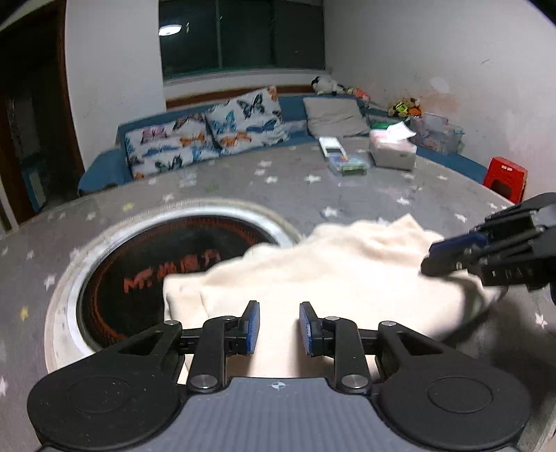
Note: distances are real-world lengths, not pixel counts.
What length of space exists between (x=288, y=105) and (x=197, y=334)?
223.4 cm

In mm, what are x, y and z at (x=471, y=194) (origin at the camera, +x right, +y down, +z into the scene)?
(358, -93, 376)

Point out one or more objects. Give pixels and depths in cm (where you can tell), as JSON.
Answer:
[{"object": "blue sofa", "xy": [104, 167], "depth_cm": 110.5}, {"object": "red plastic stool", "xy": [505, 177]}, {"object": "wide dark window", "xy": [243, 35]}, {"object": "round ceiling lamp", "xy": [169, 30]}]

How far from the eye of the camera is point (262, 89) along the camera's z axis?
1.767m

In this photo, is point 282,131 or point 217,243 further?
point 282,131

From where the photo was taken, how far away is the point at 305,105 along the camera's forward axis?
2006mm

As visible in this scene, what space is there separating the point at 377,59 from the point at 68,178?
12.411 feet

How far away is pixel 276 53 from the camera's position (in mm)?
2373

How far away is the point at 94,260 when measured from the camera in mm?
266

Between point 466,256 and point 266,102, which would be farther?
point 266,102

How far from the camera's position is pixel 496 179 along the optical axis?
1.220 meters

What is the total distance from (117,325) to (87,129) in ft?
6.620

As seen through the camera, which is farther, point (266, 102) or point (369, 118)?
point (369, 118)

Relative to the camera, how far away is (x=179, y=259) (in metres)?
0.265

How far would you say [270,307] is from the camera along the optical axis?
0.185 metres

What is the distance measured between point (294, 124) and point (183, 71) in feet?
4.346

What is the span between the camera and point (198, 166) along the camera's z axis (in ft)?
1.666

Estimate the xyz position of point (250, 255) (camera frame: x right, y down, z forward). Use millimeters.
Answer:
(-27, 10, 244)
